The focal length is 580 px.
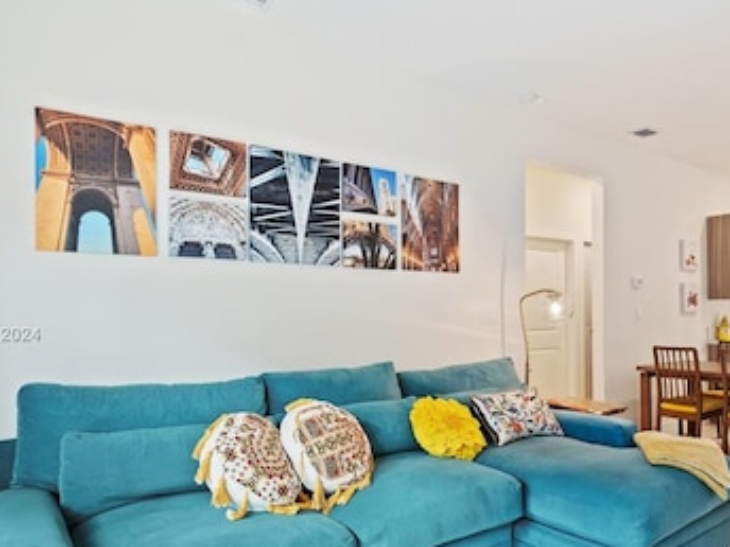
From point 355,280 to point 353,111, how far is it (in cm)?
101

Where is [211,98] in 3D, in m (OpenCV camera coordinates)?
(-0.74, -0.86, 3.19)

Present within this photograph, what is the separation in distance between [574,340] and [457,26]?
3.53 meters

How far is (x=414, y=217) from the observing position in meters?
3.78

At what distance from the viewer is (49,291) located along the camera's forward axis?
2.74 metres

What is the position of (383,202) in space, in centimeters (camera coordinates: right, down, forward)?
(14, -42, 366)

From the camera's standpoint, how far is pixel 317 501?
2246 mm

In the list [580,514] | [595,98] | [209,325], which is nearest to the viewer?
[580,514]

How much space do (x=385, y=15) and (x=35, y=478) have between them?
2.62 metres

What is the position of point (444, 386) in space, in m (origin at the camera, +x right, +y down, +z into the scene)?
(0.47, 0.66, 3.28)

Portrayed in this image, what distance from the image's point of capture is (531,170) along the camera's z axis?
5.46 metres

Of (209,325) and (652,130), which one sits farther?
(652,130)

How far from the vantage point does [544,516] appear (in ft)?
7.49

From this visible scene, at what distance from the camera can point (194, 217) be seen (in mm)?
3068

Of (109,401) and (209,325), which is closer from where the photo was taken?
(109,401)

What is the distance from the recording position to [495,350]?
4123 mm

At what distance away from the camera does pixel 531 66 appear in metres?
3.68

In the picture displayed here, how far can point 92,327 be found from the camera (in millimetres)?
2807

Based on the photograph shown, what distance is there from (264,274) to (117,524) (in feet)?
4.91

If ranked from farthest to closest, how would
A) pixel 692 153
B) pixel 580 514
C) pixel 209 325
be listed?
pixel 692 153 > pixel 209 325 > pixel 580 514

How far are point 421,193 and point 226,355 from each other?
63.1 inches

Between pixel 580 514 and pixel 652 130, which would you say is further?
pixel 652 130

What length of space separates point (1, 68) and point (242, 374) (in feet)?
5.41
